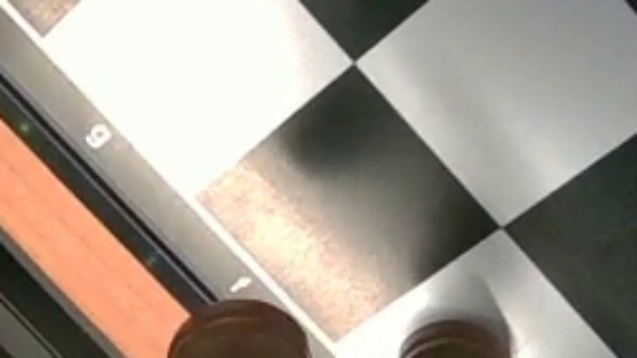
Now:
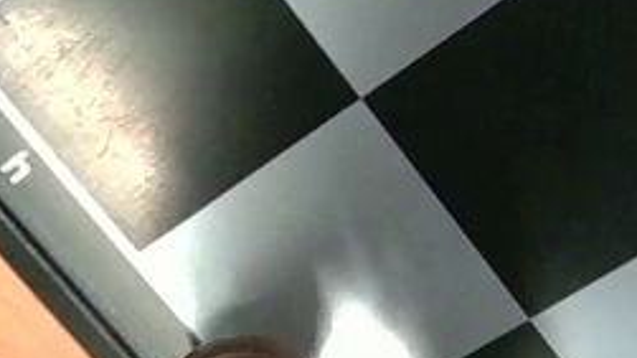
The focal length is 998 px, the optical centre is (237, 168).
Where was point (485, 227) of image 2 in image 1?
out of view
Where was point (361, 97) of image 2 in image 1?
out of view
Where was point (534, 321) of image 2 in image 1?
[358, 64]
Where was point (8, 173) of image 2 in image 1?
out of view
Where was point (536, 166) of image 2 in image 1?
out of view
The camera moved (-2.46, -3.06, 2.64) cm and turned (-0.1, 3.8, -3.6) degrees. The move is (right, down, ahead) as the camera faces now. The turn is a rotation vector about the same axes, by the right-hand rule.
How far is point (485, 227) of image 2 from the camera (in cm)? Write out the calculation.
Match in image 1: out of view, so can't triangulate
Depth by eye ≈ 10.8 cm
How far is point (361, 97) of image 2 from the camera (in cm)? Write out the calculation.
Match in image 1: out of view, so can't triangulate
Depth by eye ≈ 10.5 cm
